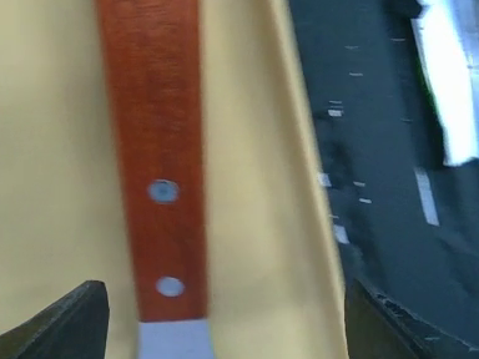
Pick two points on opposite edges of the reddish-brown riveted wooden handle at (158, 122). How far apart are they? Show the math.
True span: about 2.3 cm
Endpoints: (113, 124), (201, 121)
Span in the image = sqrt((201 - 113)^2 + (124 - 121)^2) = 88 px
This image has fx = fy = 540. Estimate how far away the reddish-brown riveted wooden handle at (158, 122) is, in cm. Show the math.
Depth = focal length * true span / span in the image = 540 * 2.3 / 88 = 14.1 cm
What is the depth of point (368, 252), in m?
0.178
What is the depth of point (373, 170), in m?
0.167
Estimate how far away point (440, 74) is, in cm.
15.6
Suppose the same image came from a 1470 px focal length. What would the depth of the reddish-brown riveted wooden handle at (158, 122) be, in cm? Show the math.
Depth = focal length * true span / span in the image = 1470 * 2.3 / 88 = 38.4 cm
